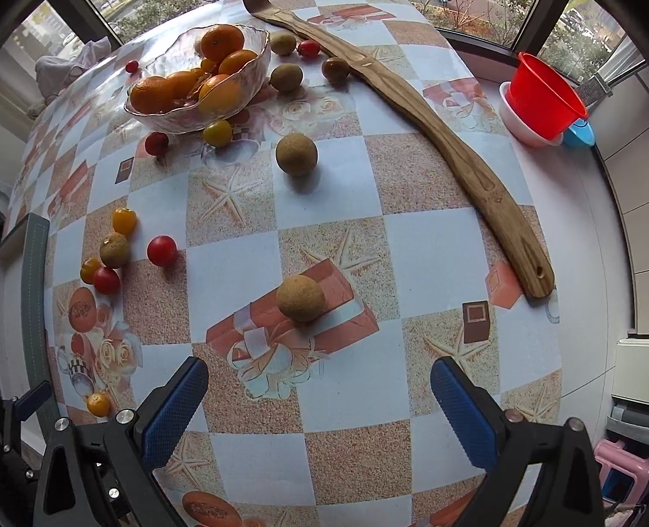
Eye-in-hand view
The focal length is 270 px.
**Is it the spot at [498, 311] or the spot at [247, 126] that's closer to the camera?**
The spot at [498, 311]

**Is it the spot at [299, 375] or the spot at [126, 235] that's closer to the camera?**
The spot at [299, 375]

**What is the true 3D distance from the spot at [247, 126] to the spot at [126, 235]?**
12.8 cm

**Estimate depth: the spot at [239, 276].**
15.6 cm

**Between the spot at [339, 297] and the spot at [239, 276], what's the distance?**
6.2 cm

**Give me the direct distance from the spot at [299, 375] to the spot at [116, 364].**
14.8 cm

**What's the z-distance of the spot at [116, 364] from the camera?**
14.8 cm

